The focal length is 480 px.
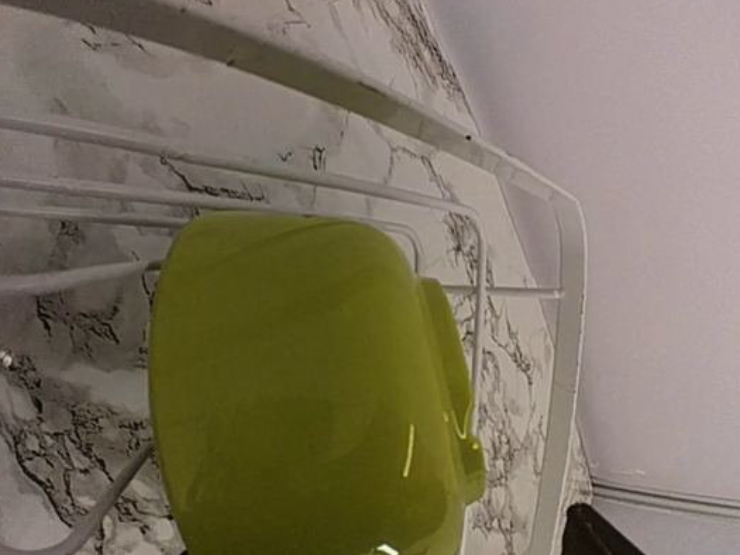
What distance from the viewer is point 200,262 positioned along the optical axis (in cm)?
8.5

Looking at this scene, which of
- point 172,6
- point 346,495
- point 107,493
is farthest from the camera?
point 107,493

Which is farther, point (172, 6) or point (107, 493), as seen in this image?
point (107, 493)

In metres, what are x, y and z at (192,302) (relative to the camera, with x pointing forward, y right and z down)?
(0.078, -0.031, 0.004)

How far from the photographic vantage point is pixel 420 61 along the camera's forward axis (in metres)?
0.28

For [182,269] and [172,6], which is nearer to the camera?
[172,6]

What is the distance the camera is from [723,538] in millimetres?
613

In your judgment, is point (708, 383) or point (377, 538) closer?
point (377, 538)

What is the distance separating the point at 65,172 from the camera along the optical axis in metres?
0.13

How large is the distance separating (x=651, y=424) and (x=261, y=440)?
0.68 metres

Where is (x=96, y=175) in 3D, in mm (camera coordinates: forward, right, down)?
(141, -92, -34)

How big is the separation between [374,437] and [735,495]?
0.92 m

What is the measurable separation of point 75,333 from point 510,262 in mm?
340

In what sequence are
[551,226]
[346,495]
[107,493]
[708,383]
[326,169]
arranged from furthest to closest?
[708,383], [551,226], [326,169], [107,493], [346,495]

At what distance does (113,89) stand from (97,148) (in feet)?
0.07

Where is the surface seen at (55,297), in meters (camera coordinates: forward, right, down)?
(0.132, -0.102, 0.006)

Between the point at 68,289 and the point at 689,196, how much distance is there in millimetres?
398

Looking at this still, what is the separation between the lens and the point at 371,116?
0.08m

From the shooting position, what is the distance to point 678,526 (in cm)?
68.1

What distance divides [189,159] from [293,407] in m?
0.13

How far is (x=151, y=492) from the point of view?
156 mm

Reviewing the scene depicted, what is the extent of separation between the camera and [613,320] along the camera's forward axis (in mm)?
460

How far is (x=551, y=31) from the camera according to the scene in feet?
0.91
